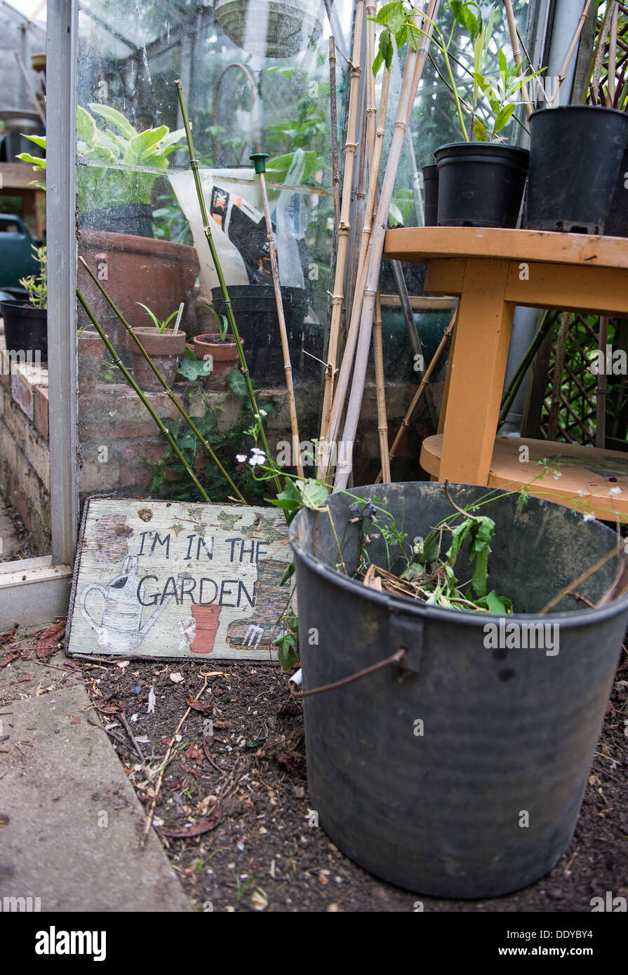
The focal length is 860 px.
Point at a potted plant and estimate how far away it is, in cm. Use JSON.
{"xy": [125, 219], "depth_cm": 191.2}
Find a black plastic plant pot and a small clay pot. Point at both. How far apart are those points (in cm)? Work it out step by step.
Black plastic plant pot: pixel (267, 327), depth ≈ 208.9 cm
Small clay pot: pixel (159, 355), depth ≈ 197.2 cm
Difference across the image ≈ 25.5 cm
Depth difference = 208.9 - 197.2 = 11.7 cm
Straight-line distance = √(difference across the image² + depth difference²) = √(25.5² + 11.7²) = 28.1 cm
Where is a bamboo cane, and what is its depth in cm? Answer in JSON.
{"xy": [222, 281], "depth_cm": 190.4}
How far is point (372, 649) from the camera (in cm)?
124.5
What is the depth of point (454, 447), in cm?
172.8
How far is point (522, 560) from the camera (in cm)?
155.0
